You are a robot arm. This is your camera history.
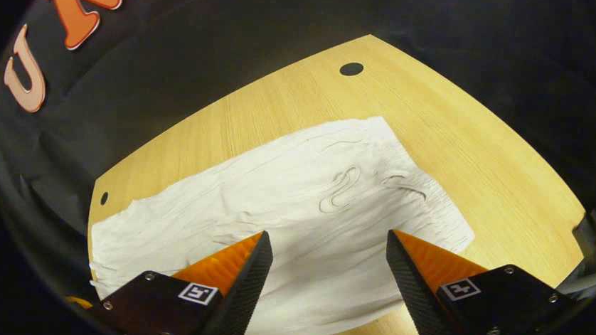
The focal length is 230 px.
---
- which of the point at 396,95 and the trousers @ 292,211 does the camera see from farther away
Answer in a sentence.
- As for the point at 396,95 and the trousers @ 292,211, the farther away is the point at 396,95.
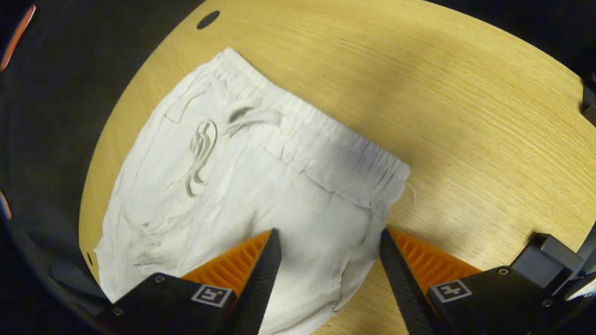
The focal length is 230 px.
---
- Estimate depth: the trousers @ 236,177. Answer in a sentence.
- From the lens, the trousers @ 236,177 are about 180 mm away.
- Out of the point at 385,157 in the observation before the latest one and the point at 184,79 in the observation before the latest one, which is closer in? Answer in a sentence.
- Of the point at 385,157 in the observation before the latest one and the point at 184,79 in the observation before the latest one, the camera is closer to the point at 385,157 in the observation before the latest one.
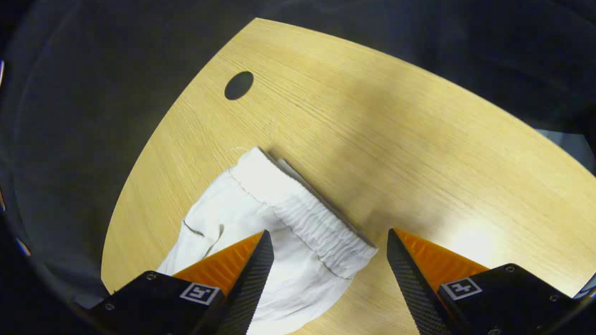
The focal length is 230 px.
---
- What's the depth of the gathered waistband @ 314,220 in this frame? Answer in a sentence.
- Seen from the camera, the gathered waistband @ 314,220 lies at a depth of 202 mm.
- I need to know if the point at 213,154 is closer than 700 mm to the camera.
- yes
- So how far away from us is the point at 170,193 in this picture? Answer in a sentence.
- The point at 170,193 appears at a camera distance of 326 mm.
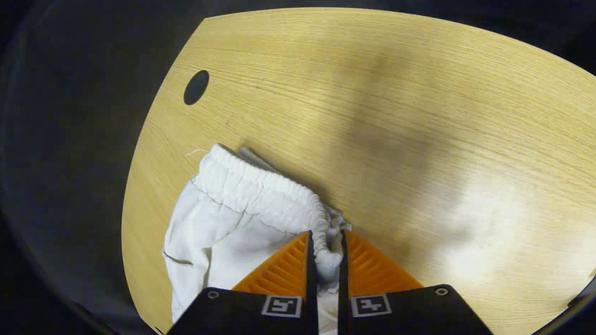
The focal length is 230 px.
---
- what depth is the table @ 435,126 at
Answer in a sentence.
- The distance between the lens and the table @ 435,126 is 134 mm.
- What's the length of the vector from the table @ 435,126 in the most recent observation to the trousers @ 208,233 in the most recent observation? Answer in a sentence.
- Between the table @ 435,126 in the most recent observation and the trousers @ 208,233 in the most recent observation, the distance is 207 mm.
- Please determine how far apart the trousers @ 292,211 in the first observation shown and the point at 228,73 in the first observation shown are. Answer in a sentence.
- The Euclidean distance from the trousers @ 292,211 in the first observation shown to the point at 228,73 in the first observation shown measures 399 mm.
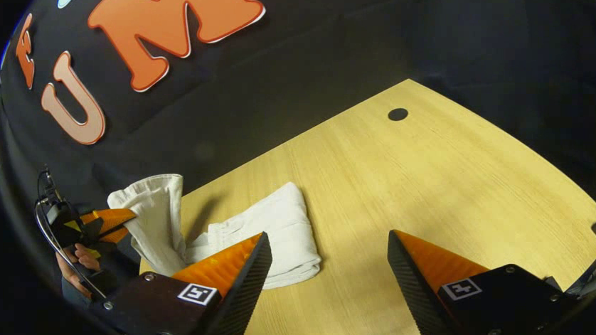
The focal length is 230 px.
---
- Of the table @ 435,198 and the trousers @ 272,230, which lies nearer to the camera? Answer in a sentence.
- Of the table @ 435,198 and the trousers @ 272,230, nearest the camera position is the table.
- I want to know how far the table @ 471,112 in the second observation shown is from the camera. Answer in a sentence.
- The distance between the lens and the table @ 471,112 in the second observation shown is 133 mm.
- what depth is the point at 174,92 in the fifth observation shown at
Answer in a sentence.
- Along the camera's viewing axis, the point at 174,92 in the fifth observation shown is 469 mm out.
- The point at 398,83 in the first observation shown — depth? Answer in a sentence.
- In camera coordinates, the point at 398,83 in the first observation shown has a depth of 394 mm.
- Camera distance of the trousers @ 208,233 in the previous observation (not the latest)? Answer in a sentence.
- The distance from the camera to the trousers @ 208,233 in the previous observation (not the latest) comes out to 185 mm.
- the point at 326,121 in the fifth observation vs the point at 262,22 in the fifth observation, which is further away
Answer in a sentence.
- Given the point at 326,121 in the fifth observation and the point at 262,22 in the fifth observation, the farther one from the lens is the point at 326,121 in the fifth observation.
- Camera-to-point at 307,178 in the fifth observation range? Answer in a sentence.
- Along the camera's viewing axis, the point at 307,178 in the fifth observation is 543 mm out.
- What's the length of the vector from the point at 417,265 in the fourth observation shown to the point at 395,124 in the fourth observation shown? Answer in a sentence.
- Measured in 3D, the distance from the point at 417,265 in the fourth observation shown to the point at 395,124 in the fourth observation shown is 115 mm.
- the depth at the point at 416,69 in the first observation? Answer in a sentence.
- The picture puts the point at 416,69 in the first observation at a depth of 405 mm.
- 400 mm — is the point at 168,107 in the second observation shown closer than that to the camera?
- yes
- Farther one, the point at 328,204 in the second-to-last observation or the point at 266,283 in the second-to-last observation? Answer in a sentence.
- Looking at the point at 328,204 in the second-to-last observation and the point at 266,283 in the second-to-last observation, the one further back is the point at 328,204 in the second-to-last observation.
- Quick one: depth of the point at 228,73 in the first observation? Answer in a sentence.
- Measured from the camera, the point at 228,73 in the first observation is 487 mm away.
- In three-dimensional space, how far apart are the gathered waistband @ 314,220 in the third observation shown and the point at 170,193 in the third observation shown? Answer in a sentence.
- The estimated distance from the point at 170,193 in the third observation shown to the gathered waistband @ 314,220 in the third observation shown is 253 mm.
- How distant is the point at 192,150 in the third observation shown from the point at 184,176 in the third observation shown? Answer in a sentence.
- The point at 184,176 in the third observation shown and the point at 192,150 in the third observation shown are 46 mm apart.
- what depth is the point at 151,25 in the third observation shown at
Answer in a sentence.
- From the lens, the point at 151,25 in the third observation shown is about 222 mm away.
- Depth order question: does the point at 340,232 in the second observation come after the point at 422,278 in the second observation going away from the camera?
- yes
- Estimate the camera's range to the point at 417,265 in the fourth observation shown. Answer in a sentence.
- The estimated depth of the point at 417,265 in the fourth observation shown from the camera is 128 mm.
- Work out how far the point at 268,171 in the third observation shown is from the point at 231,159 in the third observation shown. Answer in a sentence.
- In the real scene, the point at 268,171 in the third observation shown and the point at 231,159 in the third observation shown are separated by 94 mm, point to point.
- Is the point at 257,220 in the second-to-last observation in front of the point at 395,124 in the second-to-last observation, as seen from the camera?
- no
